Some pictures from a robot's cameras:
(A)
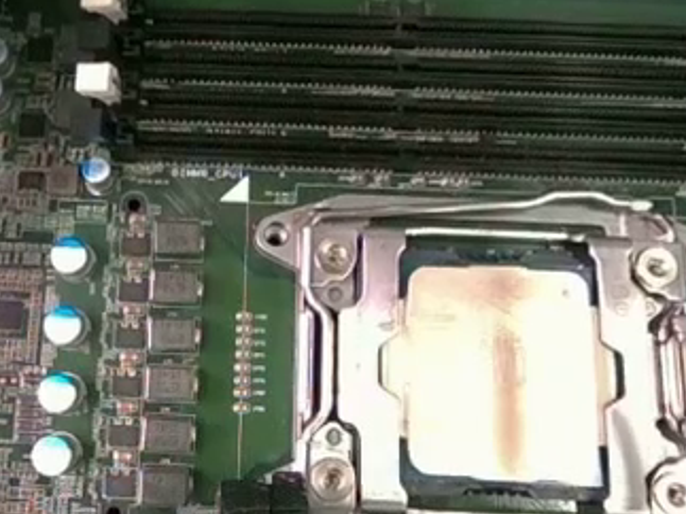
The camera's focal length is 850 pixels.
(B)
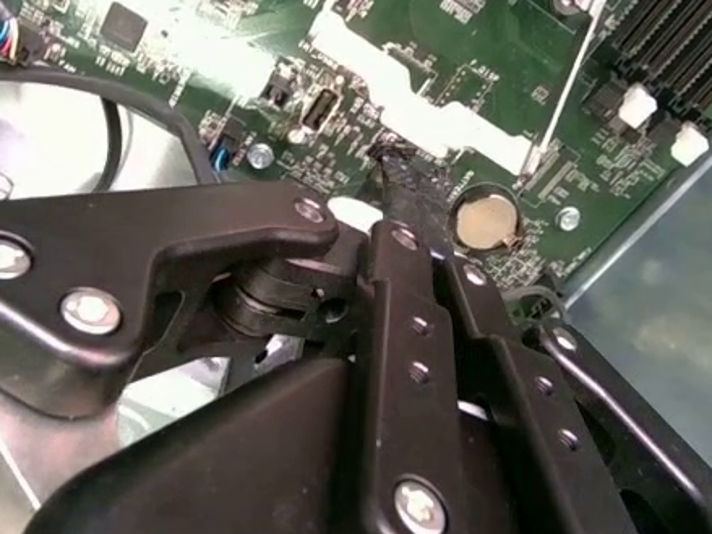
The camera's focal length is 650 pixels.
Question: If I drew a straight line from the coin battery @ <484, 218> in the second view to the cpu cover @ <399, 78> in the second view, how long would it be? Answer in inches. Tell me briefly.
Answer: Approximately 2.9 inches.

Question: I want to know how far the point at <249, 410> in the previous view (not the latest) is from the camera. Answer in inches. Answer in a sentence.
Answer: The point at <249, 410> in the previous view (not the latest) sits about 7.1 inches away.

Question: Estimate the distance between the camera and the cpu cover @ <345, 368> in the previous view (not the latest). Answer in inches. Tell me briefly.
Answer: 7.1 inches from the camera.

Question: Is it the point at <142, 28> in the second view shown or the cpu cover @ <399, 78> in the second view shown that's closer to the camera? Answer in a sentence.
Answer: It's the cpu cover @ <399, 78> in the second view shown.

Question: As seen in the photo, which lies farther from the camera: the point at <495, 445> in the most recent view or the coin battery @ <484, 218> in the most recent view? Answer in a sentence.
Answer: The coin battery @ <484, 218> in the most recent view sits farther back.

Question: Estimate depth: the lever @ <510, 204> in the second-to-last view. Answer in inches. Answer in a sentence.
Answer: It's about 7.6 inches away.

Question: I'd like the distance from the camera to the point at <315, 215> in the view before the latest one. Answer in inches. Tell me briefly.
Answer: Looks like 7.4 inches.

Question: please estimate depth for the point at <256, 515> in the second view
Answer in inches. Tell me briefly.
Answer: Estimated at 2.4 inches.

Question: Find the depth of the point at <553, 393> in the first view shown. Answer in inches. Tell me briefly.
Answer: Somewhere near 7.2 inches.

